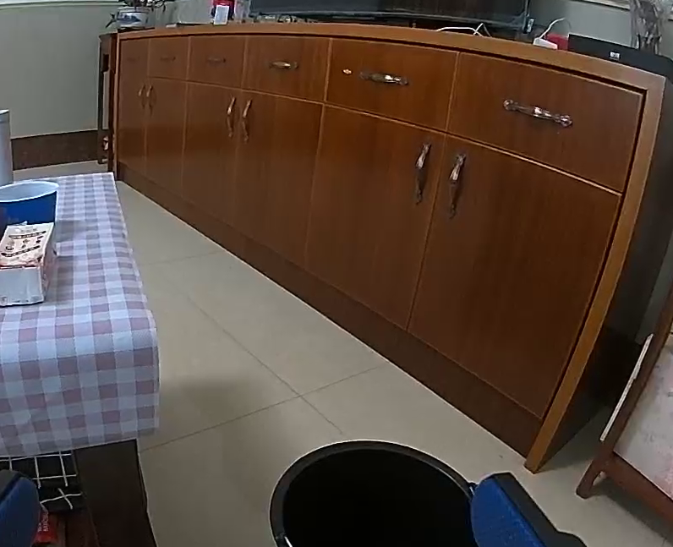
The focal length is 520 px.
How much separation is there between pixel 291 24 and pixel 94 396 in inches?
47.18

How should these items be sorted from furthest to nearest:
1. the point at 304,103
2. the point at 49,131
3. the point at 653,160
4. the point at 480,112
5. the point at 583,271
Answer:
the point at 49,131
the point at 304,103
the point at 480,112
the point at 583,271
the point at 653,160

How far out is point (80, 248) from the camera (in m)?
0.48

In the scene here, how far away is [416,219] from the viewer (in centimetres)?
110.3

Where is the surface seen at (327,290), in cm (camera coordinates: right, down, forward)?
(-2.3, 4.4, 136.6)

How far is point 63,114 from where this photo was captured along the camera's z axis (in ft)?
8.37

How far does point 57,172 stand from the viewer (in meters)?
2.49

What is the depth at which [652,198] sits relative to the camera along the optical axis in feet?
2.56

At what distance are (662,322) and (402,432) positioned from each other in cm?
54.6

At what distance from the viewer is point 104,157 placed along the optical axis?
2686 mm

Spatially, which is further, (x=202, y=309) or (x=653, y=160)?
(x=202, y=309)

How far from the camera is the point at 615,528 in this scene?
0.81m

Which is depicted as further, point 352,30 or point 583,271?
point 352,30

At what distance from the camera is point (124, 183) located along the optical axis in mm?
2362

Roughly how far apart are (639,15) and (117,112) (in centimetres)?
223.5

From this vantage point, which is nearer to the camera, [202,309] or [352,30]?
[352,30]

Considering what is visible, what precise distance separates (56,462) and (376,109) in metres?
0.95

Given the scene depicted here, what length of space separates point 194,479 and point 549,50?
0.96 metres

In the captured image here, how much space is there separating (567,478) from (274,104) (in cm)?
118.2

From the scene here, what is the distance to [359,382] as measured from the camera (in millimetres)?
1138

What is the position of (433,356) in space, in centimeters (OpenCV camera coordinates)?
(21.7, 17.9, 113.1)

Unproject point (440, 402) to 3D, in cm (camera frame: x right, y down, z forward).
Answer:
(23.6, 28.0, 111.8)

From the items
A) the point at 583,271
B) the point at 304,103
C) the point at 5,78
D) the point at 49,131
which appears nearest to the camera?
the point at 583,271
